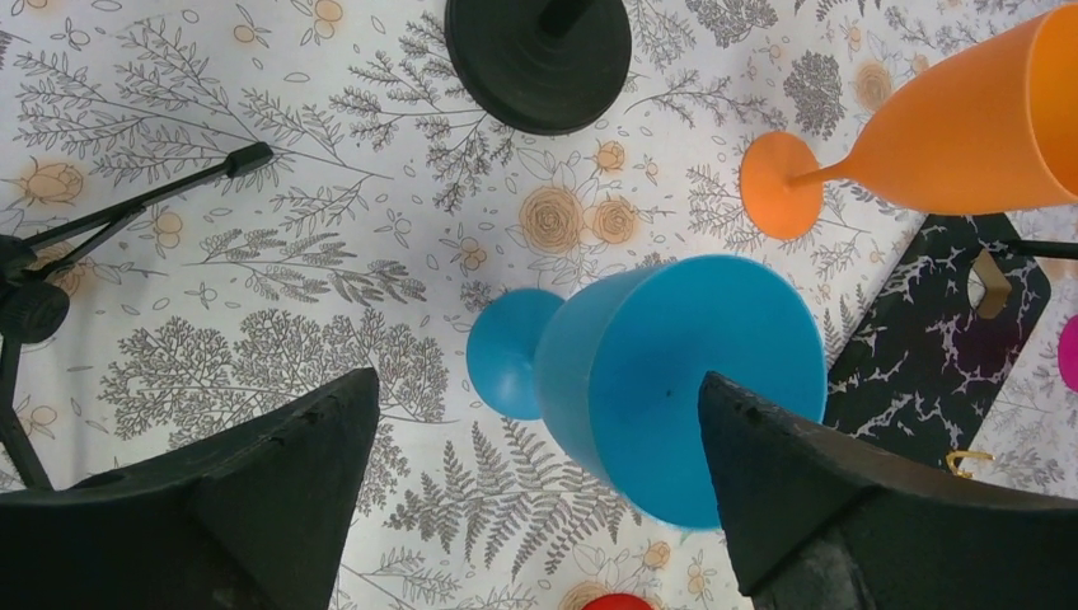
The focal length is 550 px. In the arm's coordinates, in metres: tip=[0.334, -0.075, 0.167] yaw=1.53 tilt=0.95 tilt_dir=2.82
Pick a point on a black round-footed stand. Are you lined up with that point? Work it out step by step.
Black round-footed stand: pixel (540, 51)
Spot straight below the gripper: (429, 351)
Gap right in the image ≈ 0.054 m
Gap up in the image ≈ 0.163 m
Image right, in the arm's axes = (cos(yaw), sin(yaw)) = (cos(1.53), sin(1.53)) = (0.041, 0.999)
Image up, in the arm's axes = (-sin(yaw), cos(yaw)) = (-0.999, 0.041)
Move = gap right × image right + gap up × image up = 0.054 × (0.041, 0.999) + 0.163 × (-0.999, 0.041) = (-0.161, 0.061) m
Goal = tip + move = (0.334, -0.075) + (-0.161, 0.061) = (0.173, -0.014) m
Length of the move = √((-0.161)² + 0.061²) = 0.172 m
Lined up (within 0.02 m)? 0.172 ≥ 0.02, so no
